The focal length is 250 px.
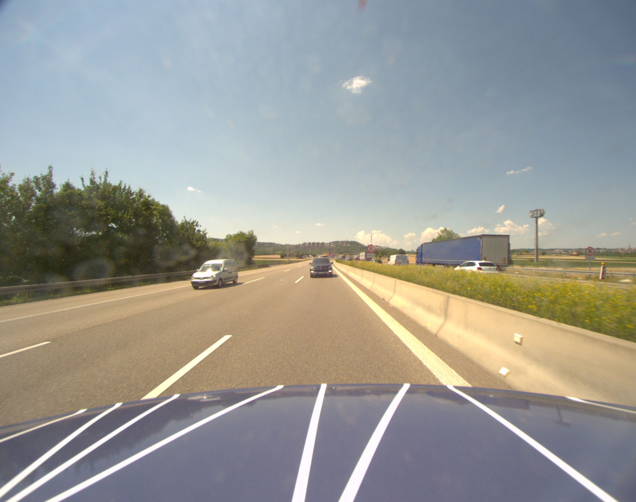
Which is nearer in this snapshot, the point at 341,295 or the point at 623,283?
the point at 341,295

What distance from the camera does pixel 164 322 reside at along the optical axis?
700cm

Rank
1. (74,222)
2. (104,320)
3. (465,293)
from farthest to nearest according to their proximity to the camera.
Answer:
(74,222)
(104,320)
(465,293)

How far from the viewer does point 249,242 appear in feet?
185

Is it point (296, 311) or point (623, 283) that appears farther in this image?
point (623, 283)

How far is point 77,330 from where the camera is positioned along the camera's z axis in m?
6.58

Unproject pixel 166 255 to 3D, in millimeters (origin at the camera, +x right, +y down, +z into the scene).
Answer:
(-16020, 494, 26515)

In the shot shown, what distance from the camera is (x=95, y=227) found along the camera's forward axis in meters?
18.1

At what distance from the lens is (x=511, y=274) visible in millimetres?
15890

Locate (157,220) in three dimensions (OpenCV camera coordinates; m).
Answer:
(-17.39, -3.24, 27.32)

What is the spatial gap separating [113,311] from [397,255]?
32.9 m

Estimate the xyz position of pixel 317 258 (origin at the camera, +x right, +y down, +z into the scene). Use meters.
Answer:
(0.02, 0.76, 22.72)

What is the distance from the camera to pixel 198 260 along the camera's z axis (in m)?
32.6

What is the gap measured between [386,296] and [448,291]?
3574 mm

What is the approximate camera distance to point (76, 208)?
17.7m

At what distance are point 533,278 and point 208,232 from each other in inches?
1600

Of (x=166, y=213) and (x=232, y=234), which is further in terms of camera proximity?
(x=232, y=234)

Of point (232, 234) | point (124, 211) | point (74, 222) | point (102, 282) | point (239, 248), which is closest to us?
point (102, 282)

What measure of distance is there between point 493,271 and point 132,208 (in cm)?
2913

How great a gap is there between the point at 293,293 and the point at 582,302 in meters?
10.1

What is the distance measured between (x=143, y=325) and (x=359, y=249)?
17686mm

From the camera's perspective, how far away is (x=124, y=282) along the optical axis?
55.8 ft

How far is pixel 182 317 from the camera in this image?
24.9 feet
